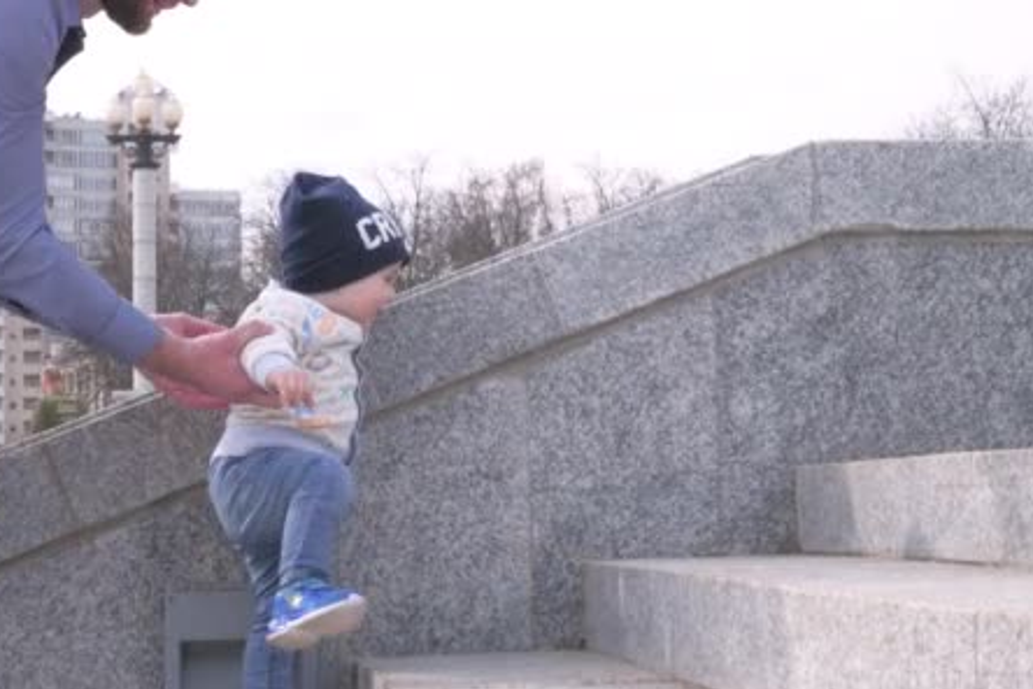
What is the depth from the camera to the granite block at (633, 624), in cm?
396.5
